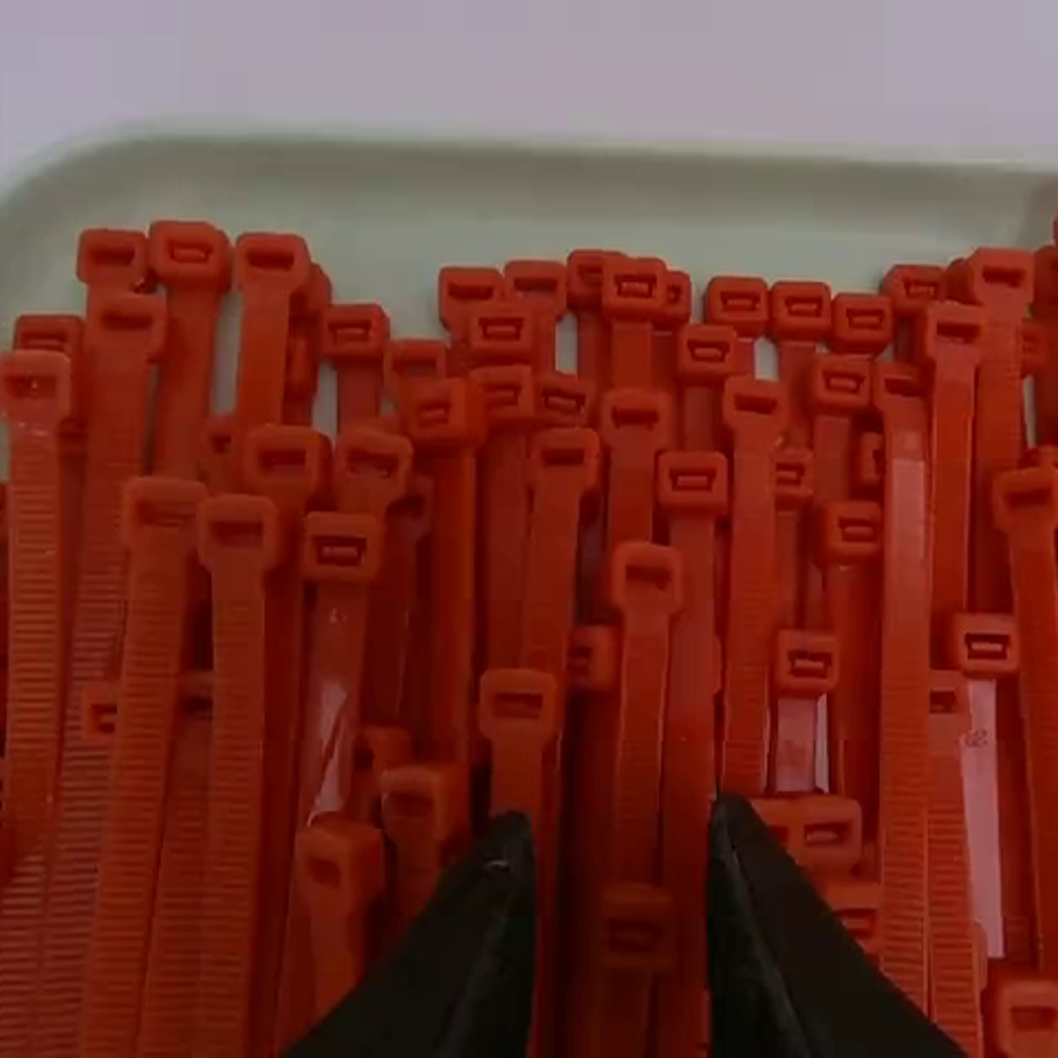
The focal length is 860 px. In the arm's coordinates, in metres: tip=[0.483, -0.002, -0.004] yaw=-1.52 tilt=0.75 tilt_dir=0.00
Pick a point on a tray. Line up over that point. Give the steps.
Tray: pixel (389, 210)
Where the gripper would land: (621, 846)
Error right in the picture ≈ -0.034 m
Error up in the picture ≈ 0.091 m
Picture right, in the arm's axes = (cos(yaw), sin(yaw)) = (cos(-1.52), sin(-1.52)) = (0.051, -0.999)
Picture up, in the arm's axes = (-sin(yaw), cos(yaw)) = (0.999, 0.051)
Move = error right × picture right + error up × picture up = -0.034 × (0.051, -0.999) + 0.091 × (0.999, 0.051) = (0.089, 0.039) m
New position = tip + move = (0.483, -0.002) + (0.089, 0.039) = (0.572, 0.037) m
Length of the move = √(0.089² + 0.039²) = 0.097 m
Lined up already (within 0.02 m)? 0.097 ≥ 0.02, so no
